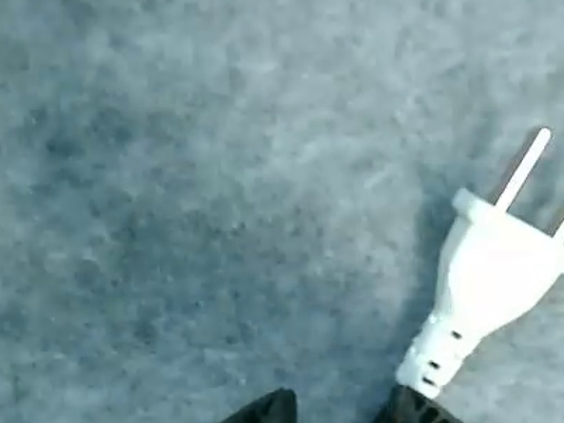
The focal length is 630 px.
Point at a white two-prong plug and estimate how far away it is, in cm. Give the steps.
Location: (495, 273)
Edge pixels: (454, 220), (531, 306)
Apparent span = √((531 - 454)² + (306 - 220)²) = 115 px
Actual span ≈ 2.1 cm
Distance from the camera = focal length × actual span / apparent span = 630 × 2.1 / 115 = 11.5 cm
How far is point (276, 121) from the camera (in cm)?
12.7
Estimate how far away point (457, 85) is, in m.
0.122
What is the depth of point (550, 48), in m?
0.119
